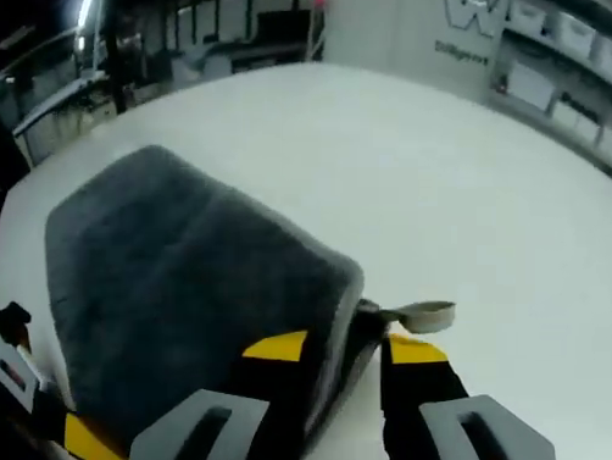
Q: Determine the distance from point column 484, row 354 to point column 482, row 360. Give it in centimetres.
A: 0.5 cm.
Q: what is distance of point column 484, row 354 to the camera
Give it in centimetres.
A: 12.4 cm.
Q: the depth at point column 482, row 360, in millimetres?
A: 121 mm.
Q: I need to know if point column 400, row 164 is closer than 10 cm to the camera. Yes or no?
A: No.
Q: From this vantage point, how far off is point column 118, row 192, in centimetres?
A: 20.4 cm.
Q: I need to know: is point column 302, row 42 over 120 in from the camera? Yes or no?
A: No.
